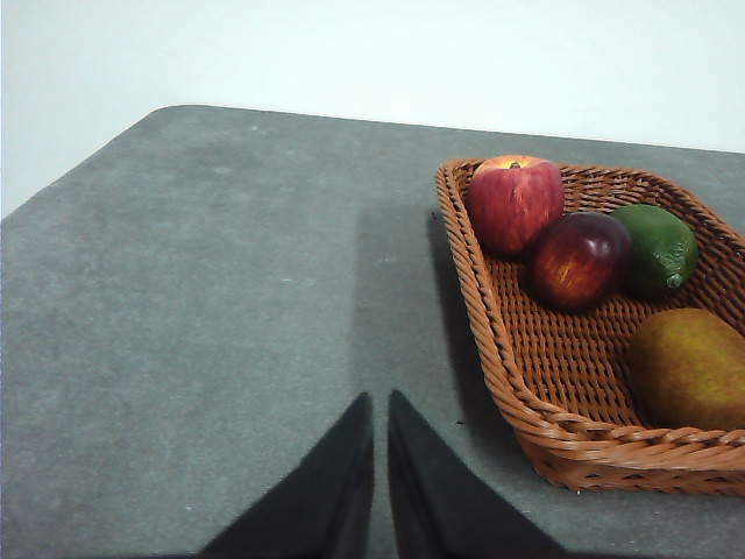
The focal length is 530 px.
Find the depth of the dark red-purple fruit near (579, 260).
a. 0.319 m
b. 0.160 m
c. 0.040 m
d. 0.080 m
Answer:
a
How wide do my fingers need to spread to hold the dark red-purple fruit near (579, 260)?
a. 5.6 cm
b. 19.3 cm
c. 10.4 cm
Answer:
a
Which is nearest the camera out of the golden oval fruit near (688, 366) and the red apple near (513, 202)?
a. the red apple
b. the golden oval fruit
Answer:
b
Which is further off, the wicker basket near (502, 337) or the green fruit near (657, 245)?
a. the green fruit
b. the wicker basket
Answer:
a
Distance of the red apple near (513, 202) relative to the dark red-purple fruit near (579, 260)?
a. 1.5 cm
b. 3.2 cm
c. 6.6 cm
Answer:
c
